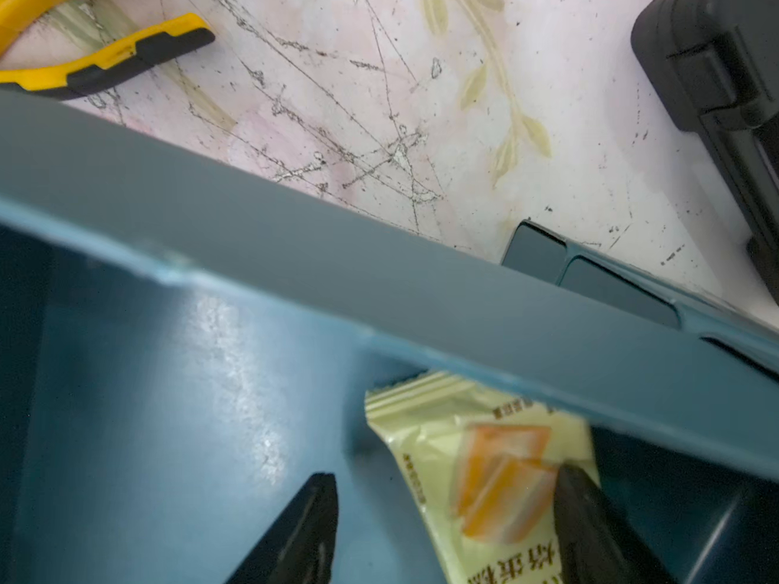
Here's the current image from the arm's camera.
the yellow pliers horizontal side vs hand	left
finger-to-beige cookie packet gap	1.4 cm
